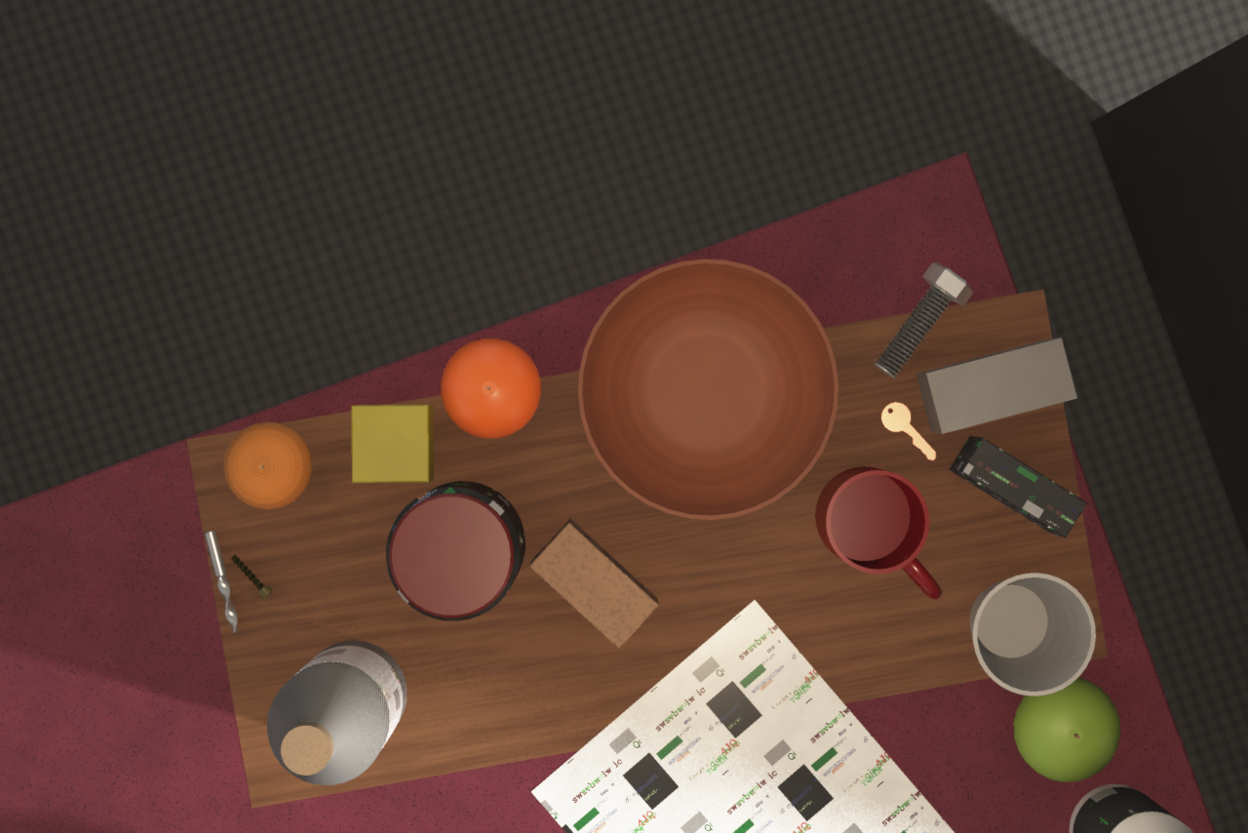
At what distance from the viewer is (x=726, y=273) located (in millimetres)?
1868

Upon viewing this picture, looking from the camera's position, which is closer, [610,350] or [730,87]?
[610,350]

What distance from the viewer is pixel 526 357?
185.2cm

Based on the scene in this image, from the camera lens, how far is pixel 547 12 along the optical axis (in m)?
2.54

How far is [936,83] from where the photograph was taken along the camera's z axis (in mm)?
2540

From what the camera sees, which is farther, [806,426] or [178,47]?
[178,47]

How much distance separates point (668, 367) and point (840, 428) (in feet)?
0.43

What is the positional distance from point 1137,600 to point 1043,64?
518 mm

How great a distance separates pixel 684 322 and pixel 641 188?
664 mm

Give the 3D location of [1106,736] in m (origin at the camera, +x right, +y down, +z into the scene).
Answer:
(0.333, 0.221, 1.840)

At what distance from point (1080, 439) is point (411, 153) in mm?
693

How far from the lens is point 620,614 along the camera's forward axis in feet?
6.02

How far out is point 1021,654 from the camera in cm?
189.7

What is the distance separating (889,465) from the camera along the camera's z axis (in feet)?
6.23

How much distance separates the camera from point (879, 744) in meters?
1.90

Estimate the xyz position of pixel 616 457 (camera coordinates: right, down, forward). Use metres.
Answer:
(-0.005, 0.029, 1.872)

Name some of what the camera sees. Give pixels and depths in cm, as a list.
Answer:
- cup (1033, 633): 189.7 cm
- jar (455, 550): 174.8 cm

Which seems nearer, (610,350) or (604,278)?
(610,350)
